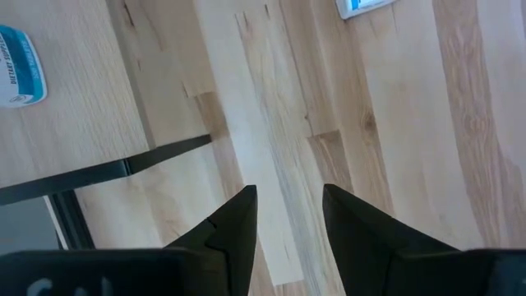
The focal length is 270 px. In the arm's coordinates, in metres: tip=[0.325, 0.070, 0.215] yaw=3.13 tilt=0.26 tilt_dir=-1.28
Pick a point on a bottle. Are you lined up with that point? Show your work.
Bottle: at (22, 81)
Going straight down, the gripper lands at: (289, 148)
Error right in the picture ≈ -0.171 m
Error up in the picture ≈ 0.059 m
Picture right, in the arm's axes = (cos(yaw), sin(yaw)) = (cos(3.13), sin(3.13)) = (-1.000, 0.012)
Picture up, in the arm's axes = (-sin(yaw), cos(yaw)) = (-0.012, -1.000)
Move = error right × picture right + error up × picture up = -0.171 × (-1.000, 0.012) + 0.059 × (-0.012, -1.000) = (0.170, -0.061) m
Target = tip + move = (0.325, 0.070) + (0.170, -0.061) = (0.495, 0.009) m
Distance to move = √(0.170² + (-0.061)²) = 0.181 m
Lined up (within 0.02 m)? 0.181 ≥ 0.02, so no
